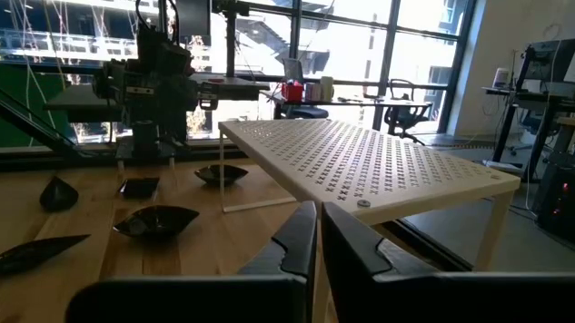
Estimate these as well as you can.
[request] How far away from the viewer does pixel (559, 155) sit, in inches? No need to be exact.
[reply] 91
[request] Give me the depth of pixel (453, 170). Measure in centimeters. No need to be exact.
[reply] 30
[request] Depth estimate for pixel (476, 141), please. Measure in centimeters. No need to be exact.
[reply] 454
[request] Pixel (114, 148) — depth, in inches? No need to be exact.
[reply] 29
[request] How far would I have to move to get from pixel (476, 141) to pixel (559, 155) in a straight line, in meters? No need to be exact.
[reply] 2.36
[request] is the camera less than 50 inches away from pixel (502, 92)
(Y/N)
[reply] N
